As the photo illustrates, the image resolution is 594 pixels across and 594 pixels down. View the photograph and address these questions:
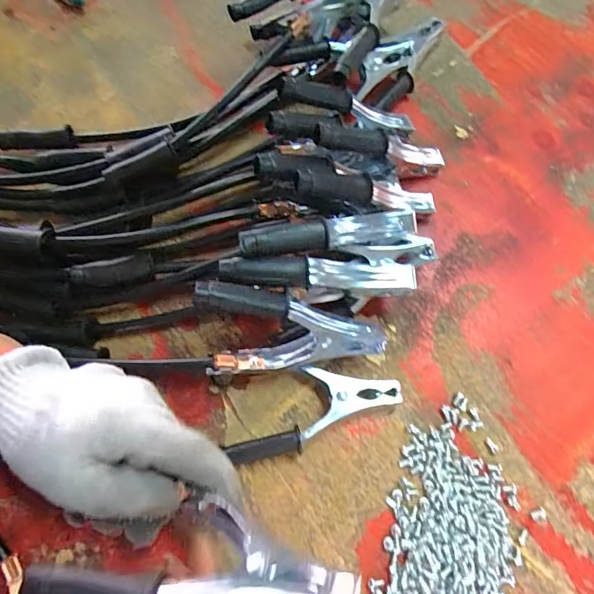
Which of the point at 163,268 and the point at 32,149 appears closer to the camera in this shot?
the point at 163,268

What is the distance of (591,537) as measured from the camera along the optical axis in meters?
0.318

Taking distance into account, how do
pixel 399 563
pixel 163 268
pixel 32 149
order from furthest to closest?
pixel 32 149 > pixel 163 268 > pixel 399 563

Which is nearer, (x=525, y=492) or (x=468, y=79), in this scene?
(x=525, y=492)

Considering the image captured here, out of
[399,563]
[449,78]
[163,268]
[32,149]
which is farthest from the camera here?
[449,78]

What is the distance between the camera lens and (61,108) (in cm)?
42.9

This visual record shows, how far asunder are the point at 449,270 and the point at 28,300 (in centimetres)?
34.8

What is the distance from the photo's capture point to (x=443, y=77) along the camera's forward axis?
441 millimetres

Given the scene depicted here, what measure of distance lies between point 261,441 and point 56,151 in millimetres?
313

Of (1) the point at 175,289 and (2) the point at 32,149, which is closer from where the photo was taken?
(1) the point at 175,289

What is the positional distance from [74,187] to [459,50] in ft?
1.342

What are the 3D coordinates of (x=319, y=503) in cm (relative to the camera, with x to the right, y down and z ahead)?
(1.8, 15.3, 32.8)

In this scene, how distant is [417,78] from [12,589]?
1.775ft

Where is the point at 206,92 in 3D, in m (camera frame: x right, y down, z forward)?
(-0.090, -0.207, 0.434)

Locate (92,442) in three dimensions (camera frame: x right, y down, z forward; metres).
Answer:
(-0.108, 0.077, 0.239)

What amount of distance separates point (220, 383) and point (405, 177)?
24.7 cm

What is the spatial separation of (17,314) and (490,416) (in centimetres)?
38.1

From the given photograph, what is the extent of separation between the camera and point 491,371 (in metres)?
0.353

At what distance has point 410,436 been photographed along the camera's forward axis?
33.8 centimetres

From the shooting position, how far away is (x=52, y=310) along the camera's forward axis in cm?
35.3

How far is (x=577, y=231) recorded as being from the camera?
38.8 cm

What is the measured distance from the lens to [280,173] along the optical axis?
1.063ft

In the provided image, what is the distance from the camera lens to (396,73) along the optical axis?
0.409 metres
